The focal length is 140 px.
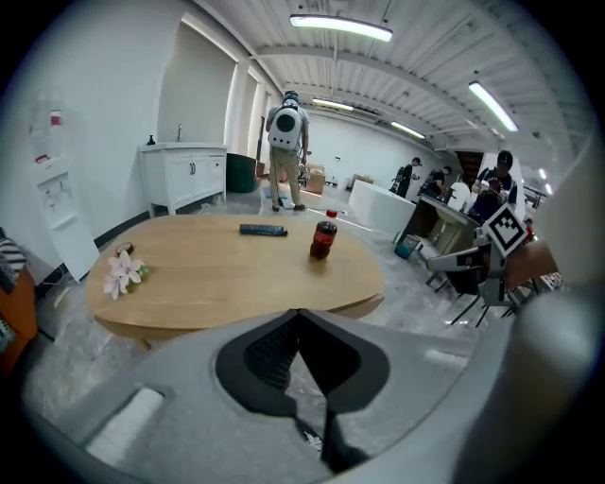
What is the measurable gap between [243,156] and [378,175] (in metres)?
5.068

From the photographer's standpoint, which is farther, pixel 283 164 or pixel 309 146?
pixel 309 146

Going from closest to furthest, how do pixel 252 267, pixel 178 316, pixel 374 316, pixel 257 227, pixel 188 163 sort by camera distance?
pixel 178 316 → pixel 252 267 → pixel 257 227 → pixel 374 316 → pixel 188 163

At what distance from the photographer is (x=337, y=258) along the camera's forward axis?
1.541 feet

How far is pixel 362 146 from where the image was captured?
451.9 cm

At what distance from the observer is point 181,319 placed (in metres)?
0.203

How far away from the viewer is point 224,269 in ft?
1.100

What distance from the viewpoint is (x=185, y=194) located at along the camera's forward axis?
1226 mm

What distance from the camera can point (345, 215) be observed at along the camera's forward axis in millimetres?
2394

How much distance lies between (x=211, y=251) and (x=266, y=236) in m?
0.191

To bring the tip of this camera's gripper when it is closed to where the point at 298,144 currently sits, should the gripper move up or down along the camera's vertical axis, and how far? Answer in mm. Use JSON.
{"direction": "up", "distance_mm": 1134}

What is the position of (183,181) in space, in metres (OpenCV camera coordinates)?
(-1.153, -0.588, 1.150)

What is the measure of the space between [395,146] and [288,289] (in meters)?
6.480

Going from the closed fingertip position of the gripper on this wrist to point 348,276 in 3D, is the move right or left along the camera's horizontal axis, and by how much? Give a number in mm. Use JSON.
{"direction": "right", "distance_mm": 137}

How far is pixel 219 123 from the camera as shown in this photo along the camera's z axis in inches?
73.75

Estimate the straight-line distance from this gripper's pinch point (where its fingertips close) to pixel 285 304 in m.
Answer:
0.202

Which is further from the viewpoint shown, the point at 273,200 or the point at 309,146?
the point at 309,146

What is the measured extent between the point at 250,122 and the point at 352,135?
11.891ft

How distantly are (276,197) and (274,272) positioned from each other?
163.1 cm

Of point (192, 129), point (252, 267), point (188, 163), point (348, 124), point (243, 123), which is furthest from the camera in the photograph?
point (348, 124)

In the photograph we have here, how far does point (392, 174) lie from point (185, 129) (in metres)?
6.268

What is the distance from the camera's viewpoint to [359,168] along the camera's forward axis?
193.67 inches

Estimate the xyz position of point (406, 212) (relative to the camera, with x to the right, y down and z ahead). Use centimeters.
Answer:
(162.3, -42.8, 184.5)

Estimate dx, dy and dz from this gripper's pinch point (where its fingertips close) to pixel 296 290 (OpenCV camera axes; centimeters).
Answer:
(-1.5, 6.5, 21.8)

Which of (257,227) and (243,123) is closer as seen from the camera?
(257,227)

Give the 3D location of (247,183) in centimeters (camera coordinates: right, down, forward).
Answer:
(-89.8, -98.3, 230.9)

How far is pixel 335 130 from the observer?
442.6 cm
